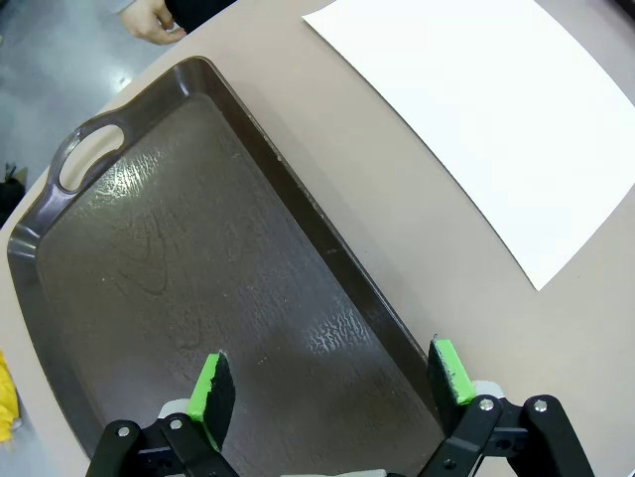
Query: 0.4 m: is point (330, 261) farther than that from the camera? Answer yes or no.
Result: no
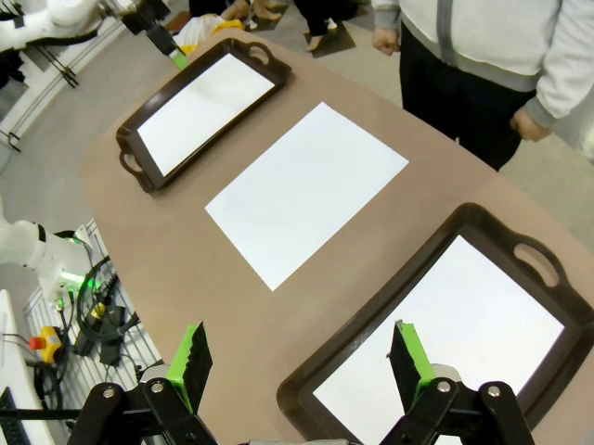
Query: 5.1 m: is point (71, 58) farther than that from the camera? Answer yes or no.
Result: no
